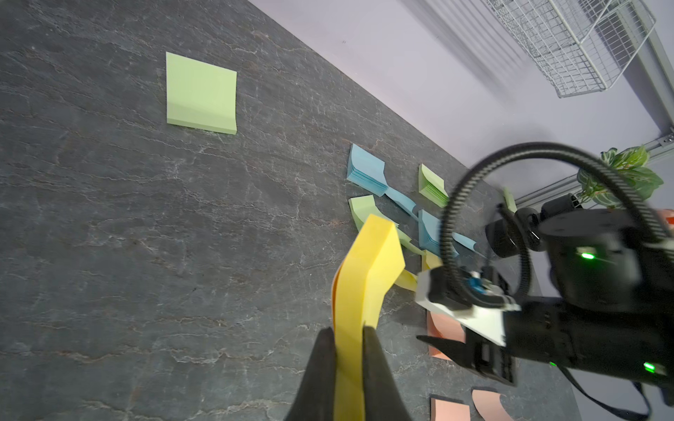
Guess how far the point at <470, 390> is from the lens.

372 mm from the camera.

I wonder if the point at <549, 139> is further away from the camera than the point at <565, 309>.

Yes.

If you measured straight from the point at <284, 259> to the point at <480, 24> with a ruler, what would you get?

584 mm or so.

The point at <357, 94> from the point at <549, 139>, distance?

They're about 559 mm apart.

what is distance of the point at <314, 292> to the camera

It's 296 mm away.

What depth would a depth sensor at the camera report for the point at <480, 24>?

489 mm.

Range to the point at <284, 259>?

Estimated at 290 mm.

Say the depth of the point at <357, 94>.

Looks like 539 mm.

